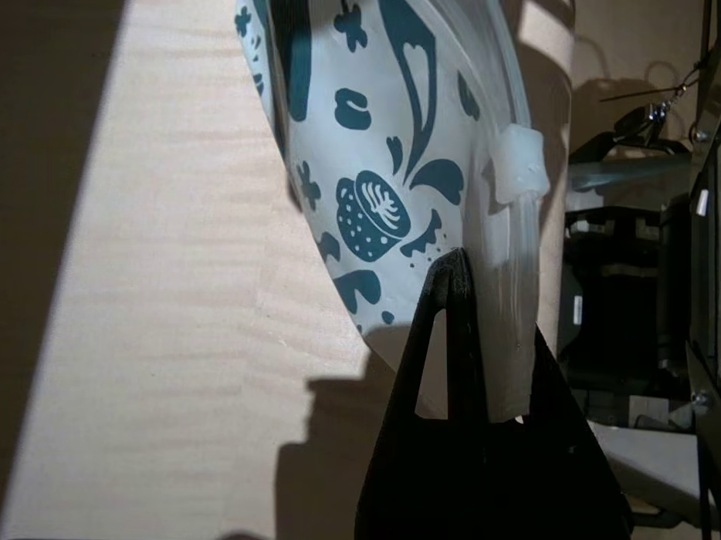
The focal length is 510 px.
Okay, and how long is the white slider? 12 mm
